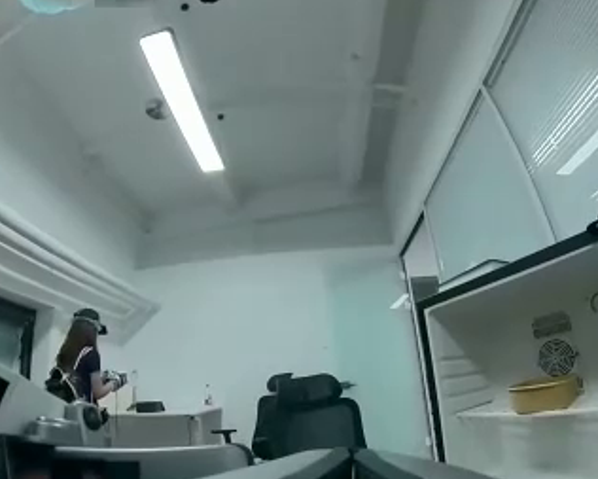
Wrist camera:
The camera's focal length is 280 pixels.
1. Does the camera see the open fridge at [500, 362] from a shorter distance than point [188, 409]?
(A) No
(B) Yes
(B) Yes
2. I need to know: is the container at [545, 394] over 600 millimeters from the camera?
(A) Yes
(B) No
(B) No
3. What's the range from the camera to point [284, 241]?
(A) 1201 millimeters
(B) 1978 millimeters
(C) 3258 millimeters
(C) 3258 millimeters
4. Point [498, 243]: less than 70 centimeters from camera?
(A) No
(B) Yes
(A) No
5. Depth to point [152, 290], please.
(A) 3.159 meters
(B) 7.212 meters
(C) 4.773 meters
(A) 3.159 meters
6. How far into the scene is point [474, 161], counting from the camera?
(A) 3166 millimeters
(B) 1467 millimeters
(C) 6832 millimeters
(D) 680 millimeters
(B) 1467 millimeters
